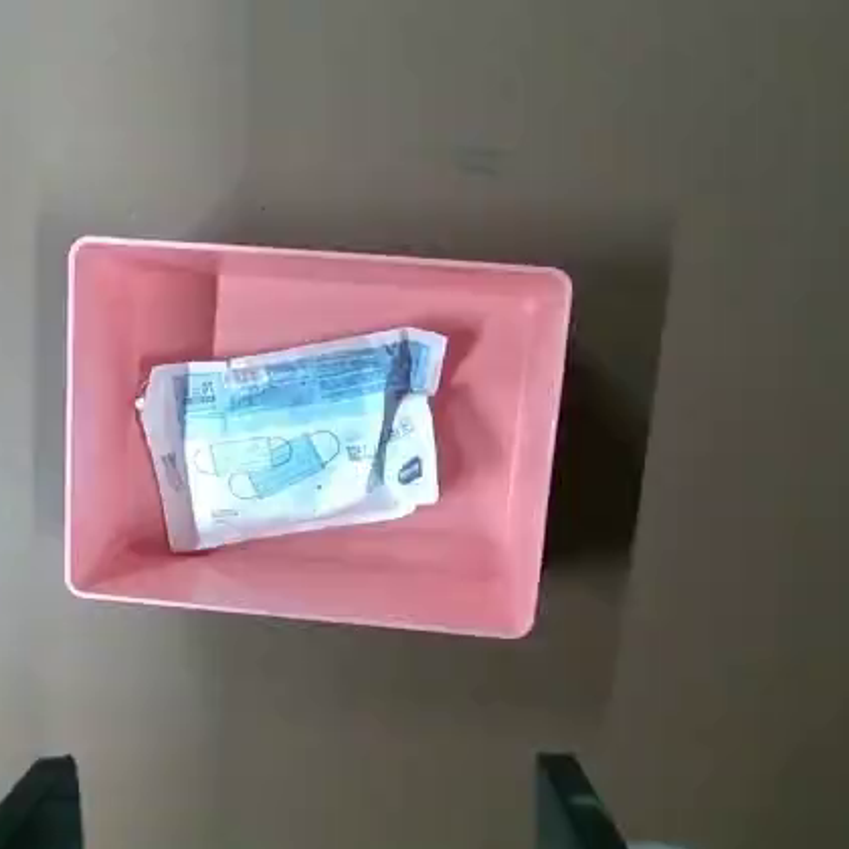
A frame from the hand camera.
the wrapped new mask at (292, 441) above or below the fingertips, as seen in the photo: above
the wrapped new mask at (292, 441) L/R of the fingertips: left
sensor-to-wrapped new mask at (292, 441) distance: 58 cm
